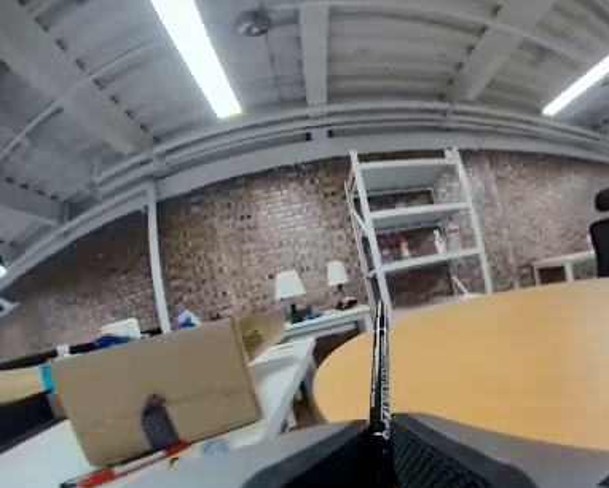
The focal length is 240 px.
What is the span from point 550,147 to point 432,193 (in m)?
2.563

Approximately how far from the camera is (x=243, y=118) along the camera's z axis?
2383 millimetres

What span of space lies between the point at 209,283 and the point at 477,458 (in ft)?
8.785

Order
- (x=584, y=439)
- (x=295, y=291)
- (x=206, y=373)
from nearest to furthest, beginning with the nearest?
(x=584, y=439) < (x=206, y=373) < (x=295, y=291)

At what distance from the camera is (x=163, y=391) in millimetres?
242

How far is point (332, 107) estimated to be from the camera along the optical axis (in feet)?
7.235

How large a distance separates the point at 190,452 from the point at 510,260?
331.6cm

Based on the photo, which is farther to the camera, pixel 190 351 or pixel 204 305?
pixel 204 305

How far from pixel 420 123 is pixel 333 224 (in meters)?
1.518

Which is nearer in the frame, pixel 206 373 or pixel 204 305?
pixel 206 373

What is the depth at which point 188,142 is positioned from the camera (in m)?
2.504

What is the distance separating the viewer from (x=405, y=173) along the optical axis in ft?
6.816

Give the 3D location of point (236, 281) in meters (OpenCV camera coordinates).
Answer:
(-0.690, 0.359, 2.471)

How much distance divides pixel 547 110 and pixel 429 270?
230.2cm

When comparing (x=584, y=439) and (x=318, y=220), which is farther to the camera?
(x=318, y=220)

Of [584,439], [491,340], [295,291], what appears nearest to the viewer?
[584,439]

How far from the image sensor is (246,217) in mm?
2600

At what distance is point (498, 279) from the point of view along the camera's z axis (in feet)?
7.209

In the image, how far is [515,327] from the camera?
353 millimetres

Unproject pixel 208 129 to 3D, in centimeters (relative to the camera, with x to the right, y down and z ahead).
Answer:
(-96.3, -111.1, 237.5)

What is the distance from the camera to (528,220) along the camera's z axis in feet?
7.662

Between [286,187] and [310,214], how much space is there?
1.293 feet

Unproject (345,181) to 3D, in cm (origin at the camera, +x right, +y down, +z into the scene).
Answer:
(41.1, -68.2, 258.9)
